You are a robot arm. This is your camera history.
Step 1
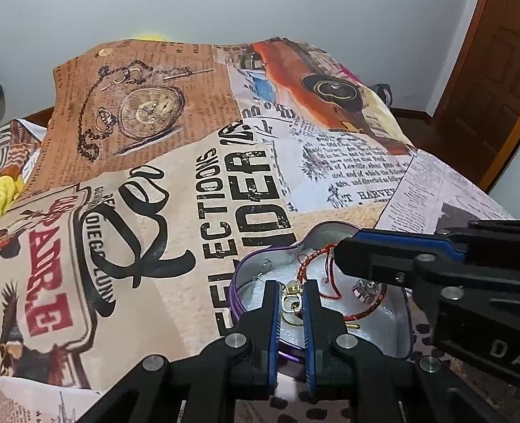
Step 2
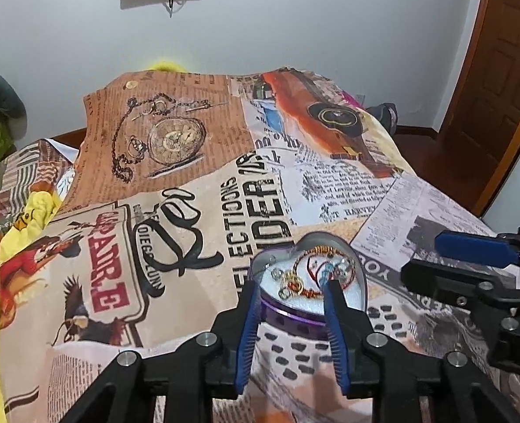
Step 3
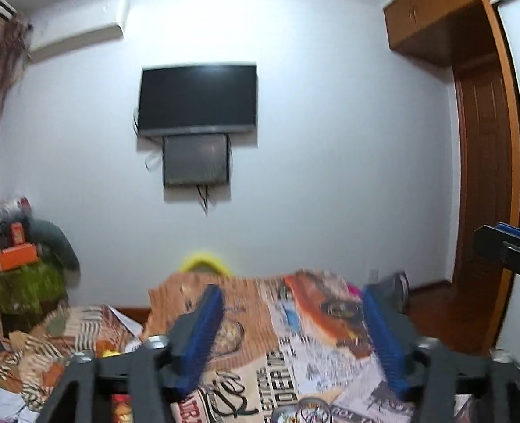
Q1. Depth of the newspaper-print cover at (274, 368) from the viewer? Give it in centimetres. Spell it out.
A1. fifty-one centimetres

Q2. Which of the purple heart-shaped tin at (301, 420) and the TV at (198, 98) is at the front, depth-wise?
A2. the purple heart-shaped tin

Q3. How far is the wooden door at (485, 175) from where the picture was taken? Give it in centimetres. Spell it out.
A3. one hundred fifty-five centimetres

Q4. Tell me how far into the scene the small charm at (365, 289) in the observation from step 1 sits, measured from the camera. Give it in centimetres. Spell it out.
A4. fourteen centimetres

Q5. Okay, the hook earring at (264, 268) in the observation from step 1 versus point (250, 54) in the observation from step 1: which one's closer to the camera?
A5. the hook earring at (264, 268) in the observation from step 1

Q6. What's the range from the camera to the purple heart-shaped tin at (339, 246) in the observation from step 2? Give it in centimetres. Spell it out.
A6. twenty-five centimetres

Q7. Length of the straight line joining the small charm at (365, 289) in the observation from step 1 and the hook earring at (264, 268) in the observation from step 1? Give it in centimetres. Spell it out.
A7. six centimetres

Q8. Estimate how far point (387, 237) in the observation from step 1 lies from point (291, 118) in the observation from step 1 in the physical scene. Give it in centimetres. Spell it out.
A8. thirty-three centimetres

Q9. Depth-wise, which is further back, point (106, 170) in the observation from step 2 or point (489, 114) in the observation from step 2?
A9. point (489, 114) in the observation from step 2

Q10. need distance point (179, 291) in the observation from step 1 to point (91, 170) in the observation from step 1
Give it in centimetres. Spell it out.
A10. thirty-four centimetres

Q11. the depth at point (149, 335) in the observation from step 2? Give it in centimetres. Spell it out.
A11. twenty-one centimetres

